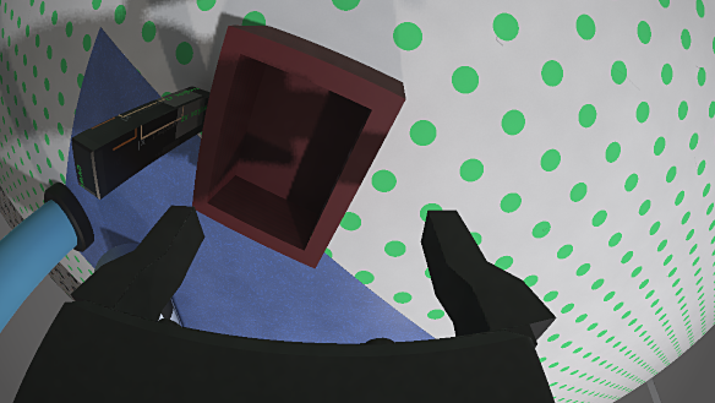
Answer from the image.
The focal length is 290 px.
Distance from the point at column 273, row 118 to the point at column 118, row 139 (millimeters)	77mm
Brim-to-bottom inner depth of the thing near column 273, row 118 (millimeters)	32mm
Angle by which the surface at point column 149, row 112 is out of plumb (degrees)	0°
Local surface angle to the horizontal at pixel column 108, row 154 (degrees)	90°
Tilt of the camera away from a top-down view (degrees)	32°
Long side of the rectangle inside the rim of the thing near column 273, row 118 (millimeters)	76mm
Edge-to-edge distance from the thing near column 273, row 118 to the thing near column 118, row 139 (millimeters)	20mm
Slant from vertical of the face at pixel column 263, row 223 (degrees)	1°
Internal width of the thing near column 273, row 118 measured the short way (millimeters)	55mm
